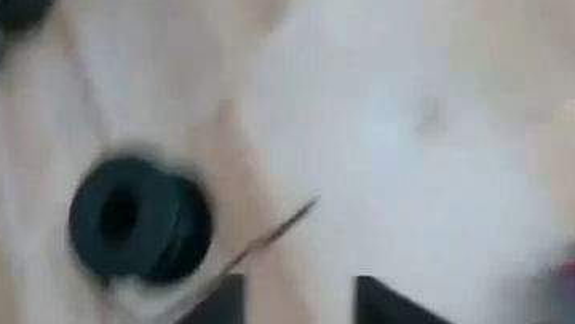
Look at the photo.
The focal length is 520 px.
[INFO] sensor-to-reel at pixel (139, 219) distance (centimetres): 24.0
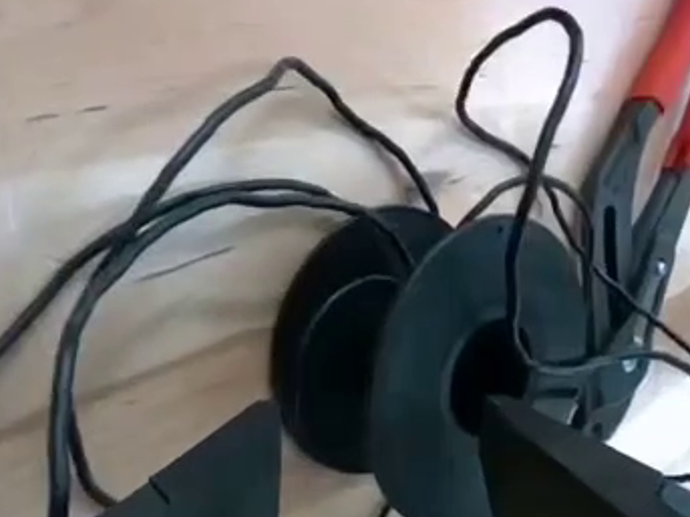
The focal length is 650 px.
[INFO] sensor-to-small black reel at pixel (441, 395) distance (centimetres): 13.1
